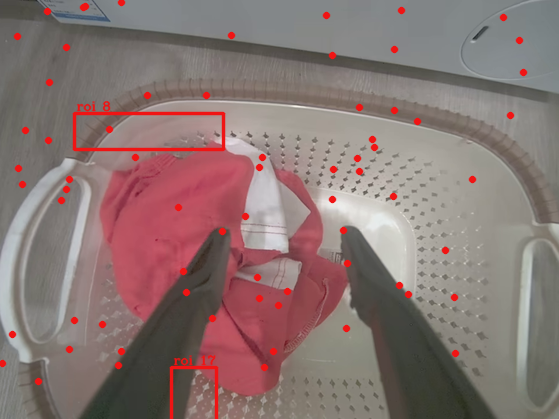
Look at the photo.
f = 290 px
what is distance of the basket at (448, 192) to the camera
Roughly 204mm from the viewpoint.

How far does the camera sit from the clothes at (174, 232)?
Estimated at 200mm.

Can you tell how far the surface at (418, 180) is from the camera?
The depth is 217mm.

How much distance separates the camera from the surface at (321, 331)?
300mm or so.

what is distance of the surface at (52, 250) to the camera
It's roughly 344mm from the lens.

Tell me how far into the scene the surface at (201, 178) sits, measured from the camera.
About 213mm.

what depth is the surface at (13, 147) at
About 373mm.

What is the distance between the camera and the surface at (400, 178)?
Depth: 228mm.

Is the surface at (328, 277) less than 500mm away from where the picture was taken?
Yes.

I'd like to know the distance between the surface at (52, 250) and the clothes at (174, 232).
The distance is about 243mm.

